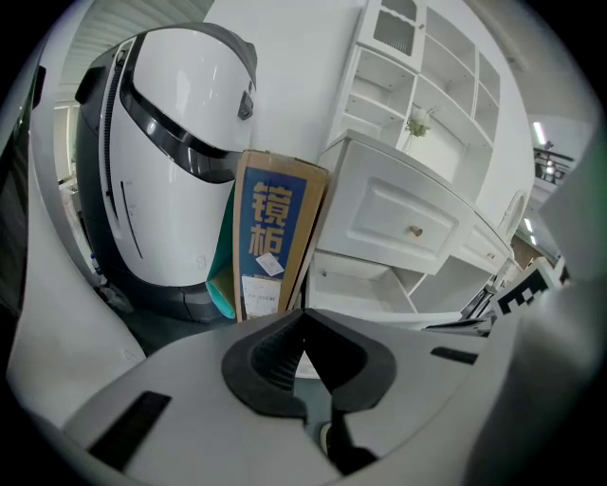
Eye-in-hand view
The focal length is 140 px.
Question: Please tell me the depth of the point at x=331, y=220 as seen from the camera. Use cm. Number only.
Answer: 27.0

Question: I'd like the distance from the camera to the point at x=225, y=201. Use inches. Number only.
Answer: 16.1

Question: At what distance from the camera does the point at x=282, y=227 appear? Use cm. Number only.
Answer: 26.8

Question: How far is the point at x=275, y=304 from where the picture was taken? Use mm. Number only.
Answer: 395

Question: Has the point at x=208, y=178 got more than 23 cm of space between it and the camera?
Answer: yes

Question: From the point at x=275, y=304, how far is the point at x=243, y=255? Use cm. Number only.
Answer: 18.6

